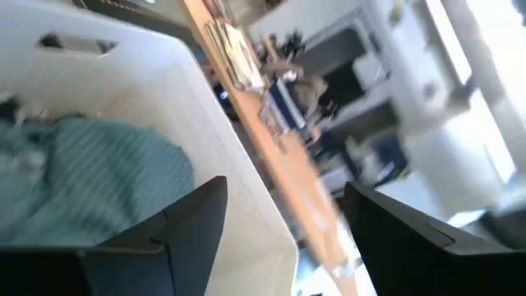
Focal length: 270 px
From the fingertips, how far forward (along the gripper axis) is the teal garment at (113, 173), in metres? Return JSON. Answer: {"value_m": 0.132}
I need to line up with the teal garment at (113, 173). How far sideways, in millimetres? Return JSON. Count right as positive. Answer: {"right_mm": -153}
